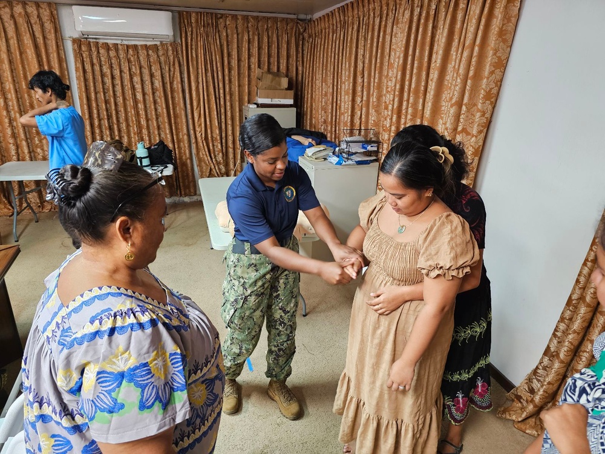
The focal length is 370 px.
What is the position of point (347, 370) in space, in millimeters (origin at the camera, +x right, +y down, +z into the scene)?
(185, 587, 1502)

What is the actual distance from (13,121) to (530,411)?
17.5ft

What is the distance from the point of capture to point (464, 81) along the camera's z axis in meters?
2.06

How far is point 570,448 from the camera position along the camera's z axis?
2.21 feet

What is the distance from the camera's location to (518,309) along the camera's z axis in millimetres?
1978

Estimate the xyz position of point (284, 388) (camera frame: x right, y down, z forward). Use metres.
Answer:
(-0.10, 0.86, 1.96)

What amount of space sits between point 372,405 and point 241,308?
2.22 ft

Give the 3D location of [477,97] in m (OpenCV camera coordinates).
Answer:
(0.96, -0.71, 2.02)

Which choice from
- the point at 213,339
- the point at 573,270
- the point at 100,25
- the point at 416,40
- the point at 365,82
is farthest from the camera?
the point at 100,25

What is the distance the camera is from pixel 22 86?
3990mm

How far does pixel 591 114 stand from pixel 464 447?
159 centimetres

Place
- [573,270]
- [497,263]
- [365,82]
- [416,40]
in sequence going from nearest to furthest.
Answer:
[573,270]
[497,263]
[416,40]
[365,82]

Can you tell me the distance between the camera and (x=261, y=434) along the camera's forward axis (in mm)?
1803

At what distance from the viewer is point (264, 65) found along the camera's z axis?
4.56m

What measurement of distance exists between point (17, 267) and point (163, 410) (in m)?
3.46

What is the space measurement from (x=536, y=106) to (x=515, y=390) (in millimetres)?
1446

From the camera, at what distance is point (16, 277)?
3.13m

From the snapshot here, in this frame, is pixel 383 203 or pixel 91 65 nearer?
pixel 383 203

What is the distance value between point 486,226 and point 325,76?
8.42 ft

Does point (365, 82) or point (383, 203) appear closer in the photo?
point (383, 203)

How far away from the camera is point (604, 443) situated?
658mm

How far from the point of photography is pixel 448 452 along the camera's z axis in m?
1.68

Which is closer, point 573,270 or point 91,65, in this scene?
point 573,270
